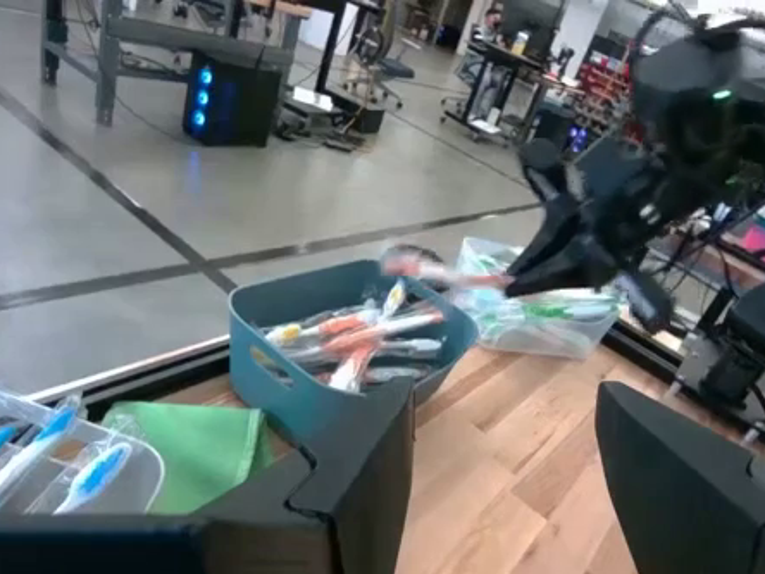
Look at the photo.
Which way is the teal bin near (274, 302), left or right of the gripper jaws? left
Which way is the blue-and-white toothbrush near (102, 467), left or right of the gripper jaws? left
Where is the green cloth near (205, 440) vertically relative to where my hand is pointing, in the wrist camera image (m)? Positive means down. 0.153
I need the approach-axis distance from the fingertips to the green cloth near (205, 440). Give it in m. 0.228
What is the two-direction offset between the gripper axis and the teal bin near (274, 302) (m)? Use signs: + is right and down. [-0.162, 0.096]
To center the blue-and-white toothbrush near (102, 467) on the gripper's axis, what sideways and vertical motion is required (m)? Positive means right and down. [-0.177, 0.103]
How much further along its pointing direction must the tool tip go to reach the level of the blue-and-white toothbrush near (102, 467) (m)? 0.125
